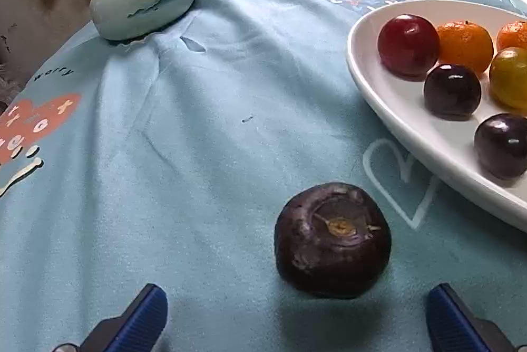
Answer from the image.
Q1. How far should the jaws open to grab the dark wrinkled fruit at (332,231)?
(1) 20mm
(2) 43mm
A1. 2

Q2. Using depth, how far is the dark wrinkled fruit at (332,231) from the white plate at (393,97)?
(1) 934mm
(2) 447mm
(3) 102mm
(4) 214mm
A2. 3

